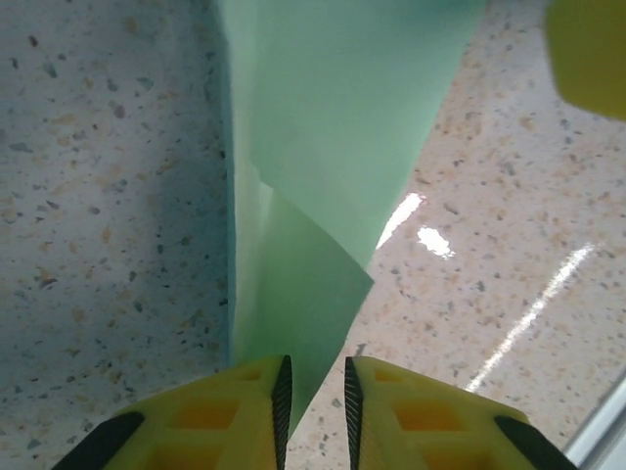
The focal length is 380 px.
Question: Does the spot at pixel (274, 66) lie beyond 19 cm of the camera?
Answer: No

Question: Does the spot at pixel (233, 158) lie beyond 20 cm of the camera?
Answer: No

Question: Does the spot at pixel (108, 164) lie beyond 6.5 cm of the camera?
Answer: Yes

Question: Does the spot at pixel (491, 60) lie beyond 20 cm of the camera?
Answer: No

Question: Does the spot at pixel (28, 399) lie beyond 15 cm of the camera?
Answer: No

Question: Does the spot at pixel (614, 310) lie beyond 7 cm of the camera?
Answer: Yes

